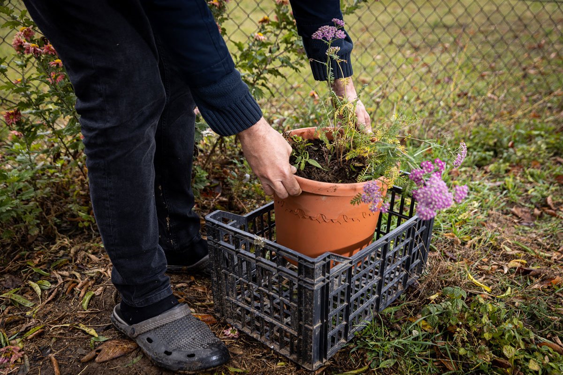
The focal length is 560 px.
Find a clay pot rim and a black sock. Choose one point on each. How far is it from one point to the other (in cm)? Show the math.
Clay pot rim: pixel (329, 186), depth ≈ 127.7 cm
Black sock: pixel (146, 310), depth ≈ 135.1 cm
Gap across the image ≈ 53.1 cm
Depth gap = 135.1 - 127.7 = 7.4 cm
Distance = √(gap across the image² + depth gap²) = √(53.1² + 7.4²) = 53.6 cm
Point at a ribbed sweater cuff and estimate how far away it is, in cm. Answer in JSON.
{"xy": [234, 116], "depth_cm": 116.2}
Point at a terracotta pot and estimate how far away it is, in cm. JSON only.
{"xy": [324, 216], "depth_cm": 133.6}
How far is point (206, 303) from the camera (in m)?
1.539
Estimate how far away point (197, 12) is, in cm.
107.9
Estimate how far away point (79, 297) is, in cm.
156.1
